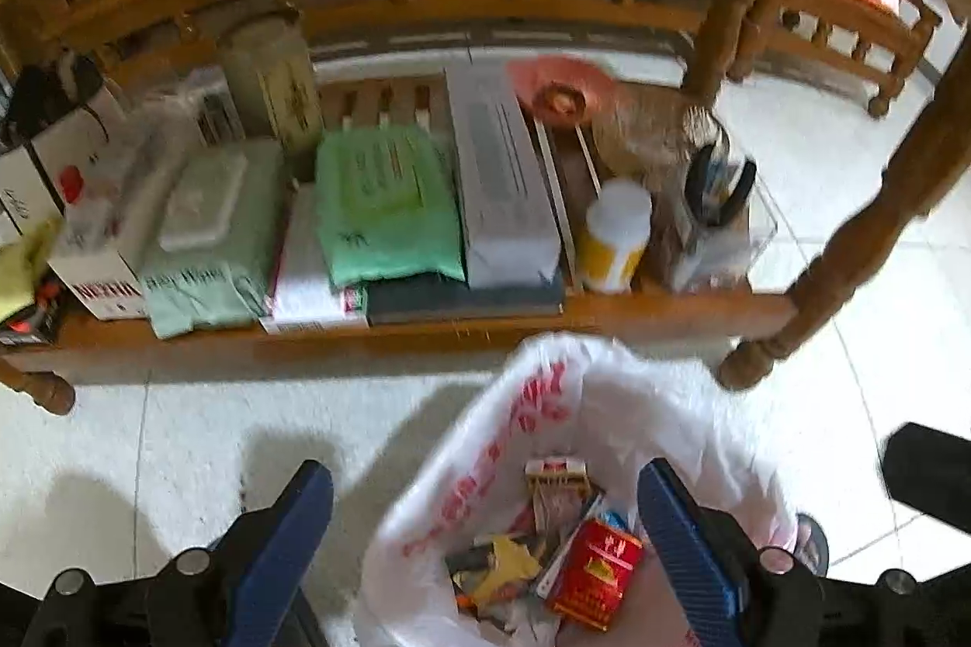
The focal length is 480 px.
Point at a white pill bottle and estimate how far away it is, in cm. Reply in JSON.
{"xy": [617, 237], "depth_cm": 32.4}
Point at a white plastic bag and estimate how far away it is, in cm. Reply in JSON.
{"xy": [652, 400], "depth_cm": 28.9}
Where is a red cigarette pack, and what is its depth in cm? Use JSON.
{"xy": [598, 575], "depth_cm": 35.3}
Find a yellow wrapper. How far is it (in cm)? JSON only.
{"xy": [508, 563], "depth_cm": 32.8}
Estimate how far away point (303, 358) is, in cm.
38.2
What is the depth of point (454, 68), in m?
0.427
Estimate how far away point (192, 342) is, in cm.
34.2
